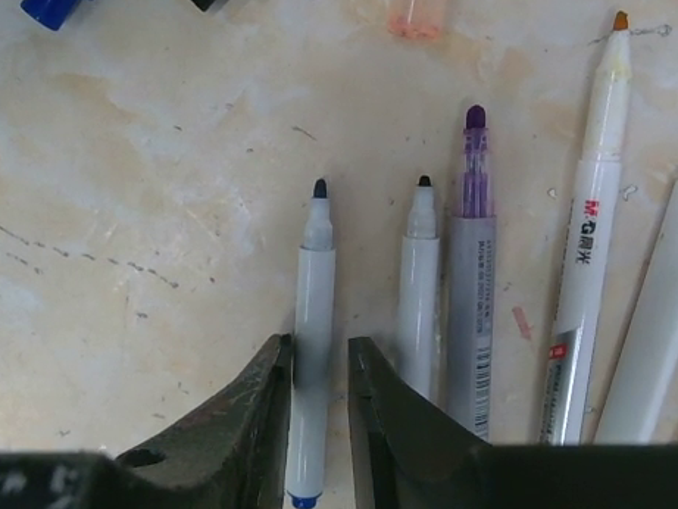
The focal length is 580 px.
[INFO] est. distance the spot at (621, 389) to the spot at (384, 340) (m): 0.062
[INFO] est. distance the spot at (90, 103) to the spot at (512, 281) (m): 0.114
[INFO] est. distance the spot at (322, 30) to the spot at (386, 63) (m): 0.017
